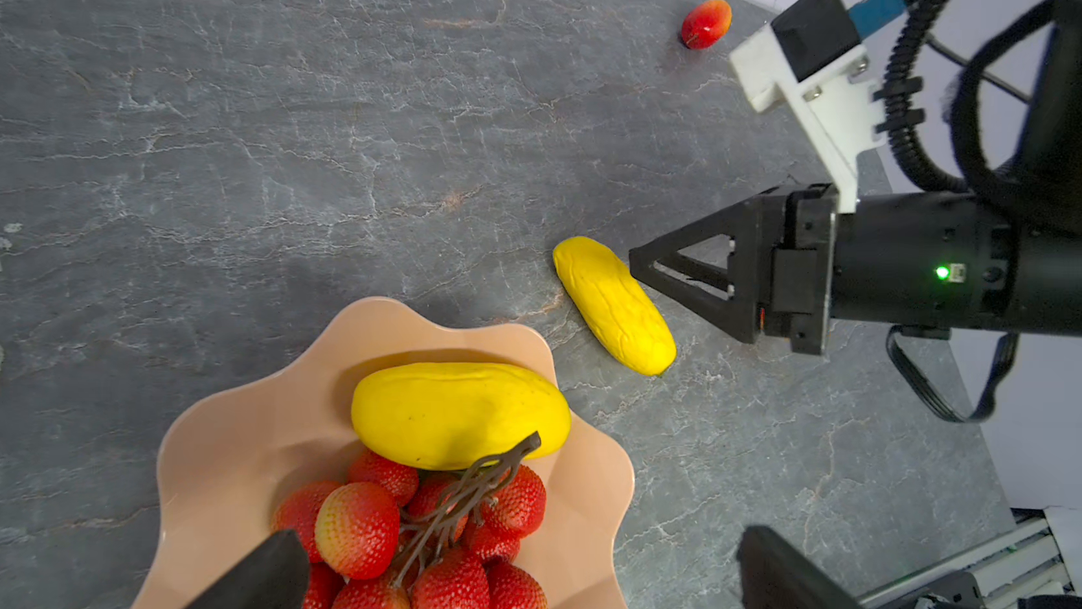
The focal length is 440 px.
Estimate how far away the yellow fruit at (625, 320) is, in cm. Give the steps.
Physical size ≈ 12.2 cm
Opposite edges: (566, 239), (662, 371)
Size in pixels = √((662 − 566)² + (371 − 239)²) = 163 px
Distance from the camera = focal length × physical size / size in pixels = 440 × 12.2 / 163 = 32.9 cm
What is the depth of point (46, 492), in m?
0.218
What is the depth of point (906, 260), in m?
0.185
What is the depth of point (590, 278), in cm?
34.1
